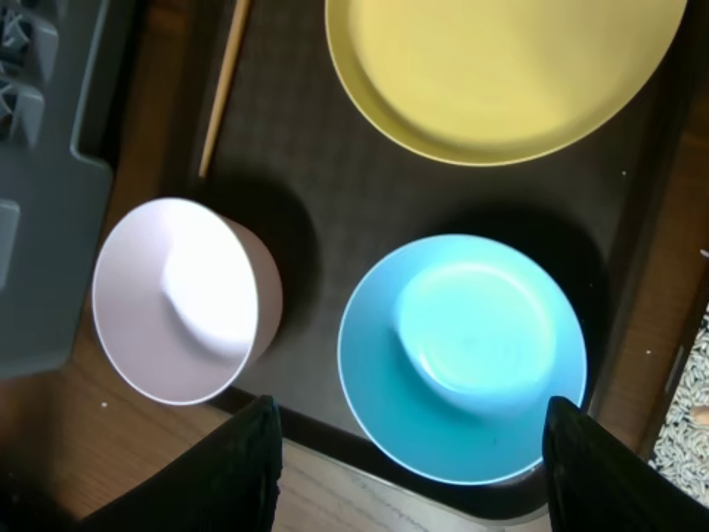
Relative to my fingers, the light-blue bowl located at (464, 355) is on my right.
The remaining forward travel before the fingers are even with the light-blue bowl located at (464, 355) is 15.0 cm.
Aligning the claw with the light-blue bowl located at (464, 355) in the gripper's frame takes 3.1 cm right and 8.6 cm down.
